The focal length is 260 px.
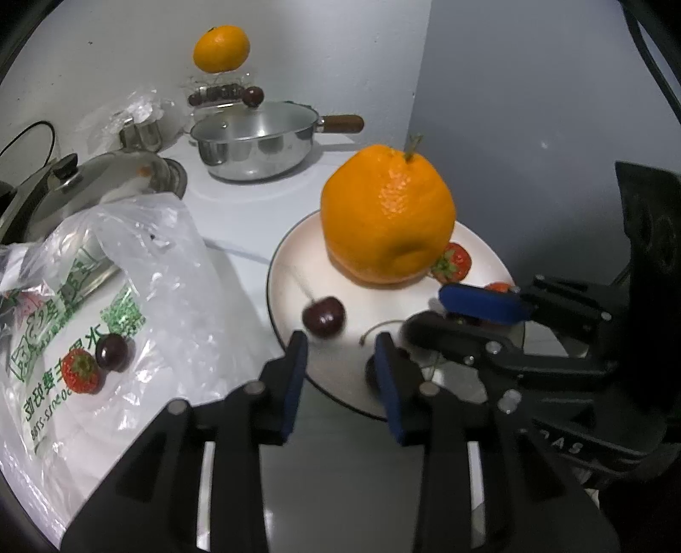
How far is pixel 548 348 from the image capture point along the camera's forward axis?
0.18 m

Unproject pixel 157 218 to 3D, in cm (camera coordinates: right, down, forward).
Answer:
(-10.9, -3.4, 12.6)

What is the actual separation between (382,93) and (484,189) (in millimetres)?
426

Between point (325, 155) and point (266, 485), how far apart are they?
382 mm

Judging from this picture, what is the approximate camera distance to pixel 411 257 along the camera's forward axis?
0.497 ft

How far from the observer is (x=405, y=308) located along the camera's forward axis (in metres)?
0.18

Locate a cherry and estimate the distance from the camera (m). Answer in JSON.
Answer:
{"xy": [324, 317], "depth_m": 0.143}

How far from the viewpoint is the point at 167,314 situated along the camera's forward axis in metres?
0.10

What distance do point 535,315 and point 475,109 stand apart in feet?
1.20

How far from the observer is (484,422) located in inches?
2.41

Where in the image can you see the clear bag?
[141, 272]

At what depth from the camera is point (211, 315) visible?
115 millimetres

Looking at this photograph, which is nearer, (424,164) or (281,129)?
(424,164)

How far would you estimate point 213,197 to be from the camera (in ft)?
0.88

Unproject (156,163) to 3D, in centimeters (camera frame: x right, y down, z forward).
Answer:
(-24.4, -15.0, 26.2)

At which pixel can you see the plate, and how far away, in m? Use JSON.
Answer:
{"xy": [294, 255], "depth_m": 0.185}

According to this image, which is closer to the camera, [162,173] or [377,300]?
[377,300]

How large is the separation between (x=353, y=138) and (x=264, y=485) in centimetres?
74.6

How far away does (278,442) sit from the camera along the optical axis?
0.07m

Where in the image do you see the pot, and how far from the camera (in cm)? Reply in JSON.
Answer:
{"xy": [256, 147], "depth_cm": 24.5}

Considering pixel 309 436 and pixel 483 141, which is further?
pixel 483 141
